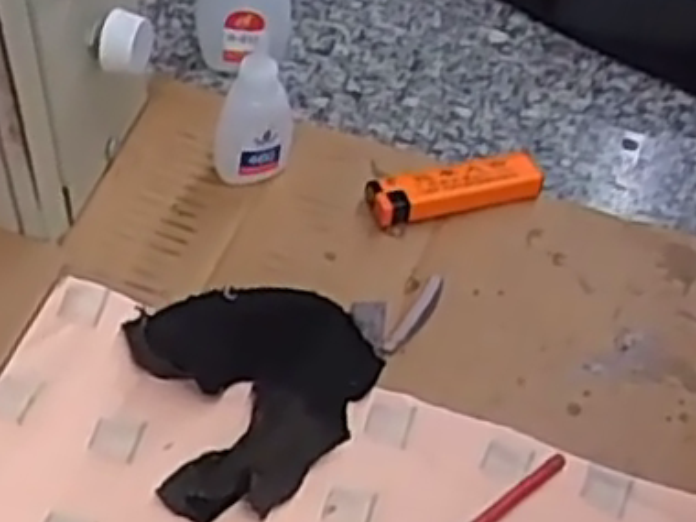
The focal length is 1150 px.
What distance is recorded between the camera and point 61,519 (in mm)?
406

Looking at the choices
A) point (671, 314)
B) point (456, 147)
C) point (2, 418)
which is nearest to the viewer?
point (2, 418)

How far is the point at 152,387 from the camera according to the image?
1.441 ft

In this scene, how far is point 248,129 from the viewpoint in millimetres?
493

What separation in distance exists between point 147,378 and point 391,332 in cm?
9.7

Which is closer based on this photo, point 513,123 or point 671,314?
point 671,314

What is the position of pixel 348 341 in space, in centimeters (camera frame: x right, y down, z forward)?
(0.0, 3.2, 44.9)

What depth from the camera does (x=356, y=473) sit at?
42.3 centimetres

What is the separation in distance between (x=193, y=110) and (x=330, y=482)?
20.7 centimetres

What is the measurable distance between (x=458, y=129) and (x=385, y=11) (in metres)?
0.090

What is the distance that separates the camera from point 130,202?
50.3 cm

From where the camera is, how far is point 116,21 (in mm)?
450

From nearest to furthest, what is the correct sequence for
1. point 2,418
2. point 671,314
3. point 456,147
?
point 2,418
point 671,314
point 456,147

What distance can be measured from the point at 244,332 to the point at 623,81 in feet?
0.834

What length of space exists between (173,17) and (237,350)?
221 mm

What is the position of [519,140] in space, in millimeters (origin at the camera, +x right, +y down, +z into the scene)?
(83, -58, 553)

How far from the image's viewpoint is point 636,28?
575mm

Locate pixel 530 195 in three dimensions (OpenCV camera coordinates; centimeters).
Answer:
(8.2, -3.0, 51.4)

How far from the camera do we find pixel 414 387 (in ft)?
1.471

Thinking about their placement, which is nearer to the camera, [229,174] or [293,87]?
[229,174]

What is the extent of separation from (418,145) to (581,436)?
17.0 cm

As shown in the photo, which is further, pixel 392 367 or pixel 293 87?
pixel 293 87

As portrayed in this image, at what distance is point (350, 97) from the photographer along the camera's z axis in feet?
1.850
